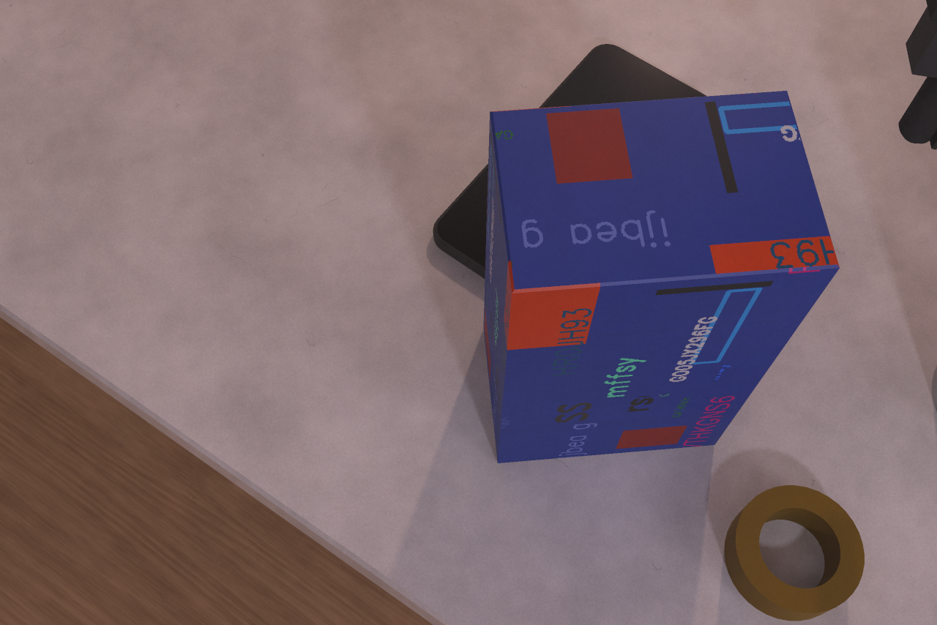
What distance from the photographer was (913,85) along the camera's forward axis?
1.671 feet

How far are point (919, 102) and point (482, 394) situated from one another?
0.211 m

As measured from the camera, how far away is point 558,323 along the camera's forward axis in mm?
294

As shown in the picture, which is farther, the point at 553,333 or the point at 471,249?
the point at 471,249

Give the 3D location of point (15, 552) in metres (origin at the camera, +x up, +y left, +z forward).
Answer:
(-0.276, 0.522, 1.106)

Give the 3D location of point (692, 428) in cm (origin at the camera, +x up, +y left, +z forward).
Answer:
(-4.8, -9.2, 39.6)

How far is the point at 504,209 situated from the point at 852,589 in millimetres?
215

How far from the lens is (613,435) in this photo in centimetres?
39.6

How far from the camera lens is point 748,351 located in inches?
12.91

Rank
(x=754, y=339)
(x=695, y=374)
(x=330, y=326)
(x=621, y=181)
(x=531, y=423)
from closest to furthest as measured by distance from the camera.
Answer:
1. (x=621, y=181)
2. (x=754, y=339)
3. (x=695, y=374)
4. (x=531, y=423)
5. (x=330, y=326)

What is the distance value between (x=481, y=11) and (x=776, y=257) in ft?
1.008

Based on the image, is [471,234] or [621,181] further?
[471,234]

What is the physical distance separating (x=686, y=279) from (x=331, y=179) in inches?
9.92

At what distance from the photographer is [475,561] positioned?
0.398m

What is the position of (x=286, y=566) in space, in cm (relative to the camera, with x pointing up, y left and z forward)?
(-29.1, 20.8, 109.8)

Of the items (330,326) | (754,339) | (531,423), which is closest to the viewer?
(754,339)

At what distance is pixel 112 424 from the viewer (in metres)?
1.175

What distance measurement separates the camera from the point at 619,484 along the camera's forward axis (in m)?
0.413

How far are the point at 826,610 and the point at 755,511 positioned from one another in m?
0.045

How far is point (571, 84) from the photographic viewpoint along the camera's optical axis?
1.638 feet

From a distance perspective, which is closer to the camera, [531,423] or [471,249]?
[531,423]

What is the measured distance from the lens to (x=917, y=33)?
33.5 centimetres

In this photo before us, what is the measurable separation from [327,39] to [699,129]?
0.285 metres
